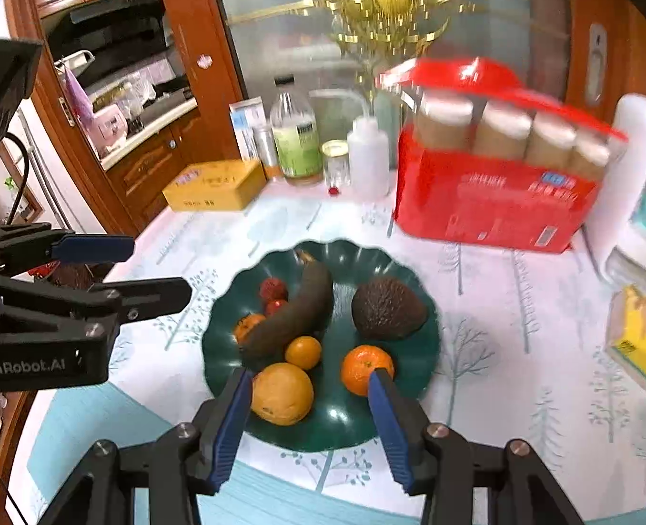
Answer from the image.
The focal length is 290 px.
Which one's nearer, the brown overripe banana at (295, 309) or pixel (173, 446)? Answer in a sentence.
Checking the brown overripe banana at (295, 309) against pixel (173, 446), the one with less depth is pixel (173, 446).
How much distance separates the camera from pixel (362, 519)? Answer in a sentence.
The estimated depth of pixel (362, 519) from the camera is 16.9 cm.
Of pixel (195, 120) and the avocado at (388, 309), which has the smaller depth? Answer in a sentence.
Comparing pixel (195, 120) with the avocado at (388, 309), the nearer to the camera is the avocado at (388, 309).
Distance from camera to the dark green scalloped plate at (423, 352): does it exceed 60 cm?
no
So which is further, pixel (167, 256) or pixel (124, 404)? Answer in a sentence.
Of pixel (167, 256) and pixel (124, 404), the one sitting further away is pixel (167, 256).
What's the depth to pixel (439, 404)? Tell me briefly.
Pixel (439, 404) is at a depth of 23.2 cm.
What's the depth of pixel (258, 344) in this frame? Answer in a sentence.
Seen from the camera, pixel (258, 344) lies at a depth of 24.1 cm.
